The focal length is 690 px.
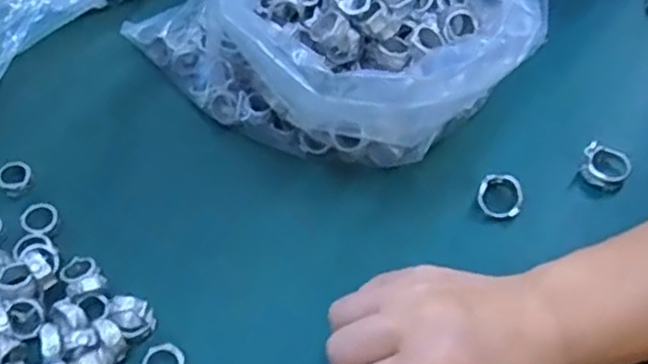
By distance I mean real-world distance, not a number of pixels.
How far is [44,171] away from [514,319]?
292 mm

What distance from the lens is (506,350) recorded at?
29.9 cm

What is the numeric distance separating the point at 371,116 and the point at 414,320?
12.9 cm

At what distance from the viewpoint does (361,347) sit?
30.7 centimetres

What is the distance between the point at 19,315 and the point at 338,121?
0.204 metres

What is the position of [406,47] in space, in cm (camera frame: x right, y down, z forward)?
(4.6, -7.6, 40.6)

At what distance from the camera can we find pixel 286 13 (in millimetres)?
408

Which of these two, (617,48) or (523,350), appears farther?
(617,48)

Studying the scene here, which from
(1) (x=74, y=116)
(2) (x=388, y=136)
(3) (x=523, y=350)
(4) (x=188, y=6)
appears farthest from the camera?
(4) (x=188, y=6)

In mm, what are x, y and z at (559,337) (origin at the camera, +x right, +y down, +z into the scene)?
(104, 69, 309)

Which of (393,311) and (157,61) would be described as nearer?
(393,311)

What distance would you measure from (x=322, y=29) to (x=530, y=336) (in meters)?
0.200

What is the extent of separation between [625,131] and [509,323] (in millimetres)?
262

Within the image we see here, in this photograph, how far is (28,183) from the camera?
1.372ft

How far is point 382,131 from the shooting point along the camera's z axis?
1.268 ft

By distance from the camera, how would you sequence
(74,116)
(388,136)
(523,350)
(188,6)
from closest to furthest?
(523,350) < (388,136) < (74,116) < (188,6)

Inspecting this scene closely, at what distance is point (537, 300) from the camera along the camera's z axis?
1.050 feet

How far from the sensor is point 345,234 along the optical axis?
0.412 m

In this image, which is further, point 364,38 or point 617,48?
point 617,48

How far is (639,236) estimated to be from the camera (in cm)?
32.7

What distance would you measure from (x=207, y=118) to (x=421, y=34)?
14.5 centimetres

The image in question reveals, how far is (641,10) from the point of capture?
0.502 m

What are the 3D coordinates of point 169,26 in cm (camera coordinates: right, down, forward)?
(-10.9, -10.9, 49.1)
